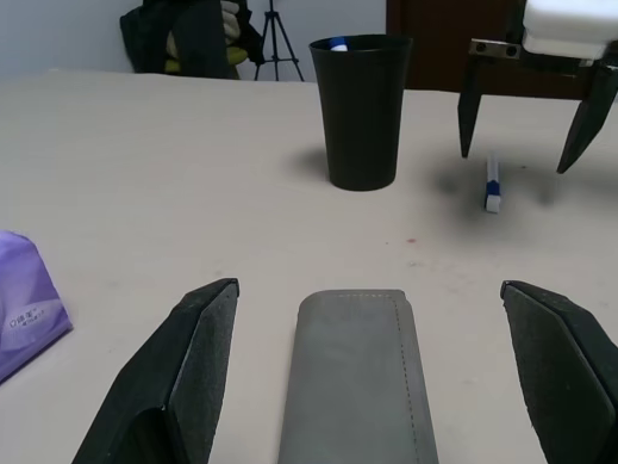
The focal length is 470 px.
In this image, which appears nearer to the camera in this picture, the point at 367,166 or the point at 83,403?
the point at 83,403

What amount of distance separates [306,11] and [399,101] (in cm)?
218.6

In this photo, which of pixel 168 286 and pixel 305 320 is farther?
pixel 168 286

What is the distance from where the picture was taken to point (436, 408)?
206 mm

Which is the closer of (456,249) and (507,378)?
(507,378)

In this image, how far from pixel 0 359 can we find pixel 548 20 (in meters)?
0.325

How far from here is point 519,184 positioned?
39.6 cm

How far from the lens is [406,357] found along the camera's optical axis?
201 millimetres

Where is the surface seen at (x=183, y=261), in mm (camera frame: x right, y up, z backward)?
(-87, -21, -331)

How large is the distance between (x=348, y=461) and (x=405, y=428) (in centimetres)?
2.5

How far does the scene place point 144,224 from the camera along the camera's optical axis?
38.4 centimetres

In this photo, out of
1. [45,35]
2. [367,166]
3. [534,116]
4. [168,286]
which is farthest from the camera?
[45,35]

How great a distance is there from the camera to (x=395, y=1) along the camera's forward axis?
85.34 inches

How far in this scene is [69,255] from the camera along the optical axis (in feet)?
1.147

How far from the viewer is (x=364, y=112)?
0.367m

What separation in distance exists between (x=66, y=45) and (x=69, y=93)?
0.899 m

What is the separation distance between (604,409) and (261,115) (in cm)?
60.3

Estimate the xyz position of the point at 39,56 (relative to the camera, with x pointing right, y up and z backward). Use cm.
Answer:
(-85.3, 55.6, -151.4)

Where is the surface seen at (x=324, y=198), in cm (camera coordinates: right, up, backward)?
(1.4, 2.8, -40.0)

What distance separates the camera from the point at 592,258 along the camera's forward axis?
293 millimetres

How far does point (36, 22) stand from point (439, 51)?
5.233 ft

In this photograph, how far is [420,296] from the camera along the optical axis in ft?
0.902

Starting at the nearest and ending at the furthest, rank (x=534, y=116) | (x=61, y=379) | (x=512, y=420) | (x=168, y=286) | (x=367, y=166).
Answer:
(x=512, y=420), (x=61, y=379), (x=168, y=286), (x=367, y=166), (x=534, y=116)
